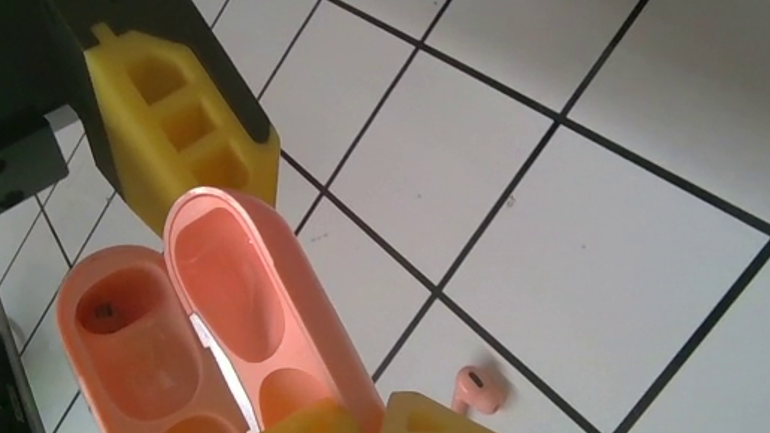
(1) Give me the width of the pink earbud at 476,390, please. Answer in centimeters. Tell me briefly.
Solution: The physical width of the pink earbud at 476,390 comes out to 2.1 cm.
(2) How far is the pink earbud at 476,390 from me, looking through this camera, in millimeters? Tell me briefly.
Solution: The estimated depth of the pink earbud at 476,390 from the camera is 251 mm.
